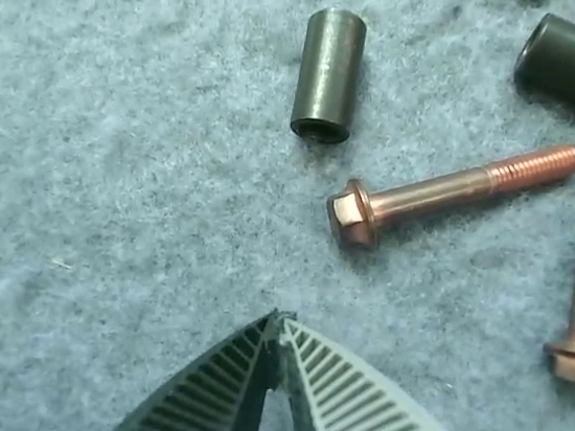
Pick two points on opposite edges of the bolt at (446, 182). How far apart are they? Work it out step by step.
Real size ≈ 7.0 cm
Opposite edges: (330, 222), (556, 146)
Size in the image = √((556 - 330)² + (222 - 146)²) = 238 px
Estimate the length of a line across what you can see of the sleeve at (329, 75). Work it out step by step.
Real size ≈ 1.7 cm
Opposite edges: (300, 70), (358, 80)
Size in the image = √((358 - 300)² + (80 - 70)²) = 59 px
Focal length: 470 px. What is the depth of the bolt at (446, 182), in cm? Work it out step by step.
Depth = focal length · real size / size in the image = 470 · 7.0 / 238 = 13.8 cm
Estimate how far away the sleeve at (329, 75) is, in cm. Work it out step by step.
Depth = focal length · real size / size in the image = 470 · 1.7 / 59 = 13.5 cm
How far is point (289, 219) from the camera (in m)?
0.143
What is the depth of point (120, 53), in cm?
15.2
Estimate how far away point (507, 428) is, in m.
0.133
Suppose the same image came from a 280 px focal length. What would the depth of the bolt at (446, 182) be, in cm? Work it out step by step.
Depth = focal length · real size / size in the image = 280 · 7.0 / 238 = 8.2 cm
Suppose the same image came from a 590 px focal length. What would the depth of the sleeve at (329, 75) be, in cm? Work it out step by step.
Depth = focal length · real size / size in the image = 590 · 1.7 / 59 = 17.0 cm
